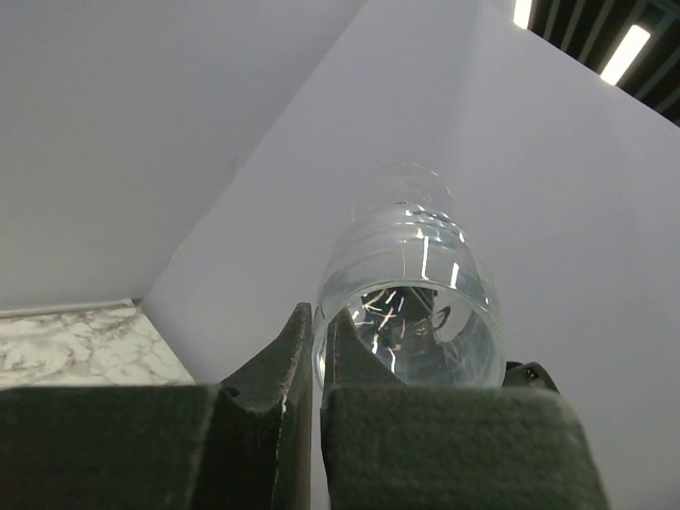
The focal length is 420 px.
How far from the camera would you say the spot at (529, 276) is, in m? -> Its depth is about 0.703 m.
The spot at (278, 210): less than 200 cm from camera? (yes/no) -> yes
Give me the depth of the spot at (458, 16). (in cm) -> Approximately 74.9 cm.
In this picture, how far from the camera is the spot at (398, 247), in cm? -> The camera is 15.1 cm from the spot at (398, 247).
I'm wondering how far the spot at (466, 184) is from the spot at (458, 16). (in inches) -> 12.1 in
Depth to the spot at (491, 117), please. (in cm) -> 72.6 cm or so.
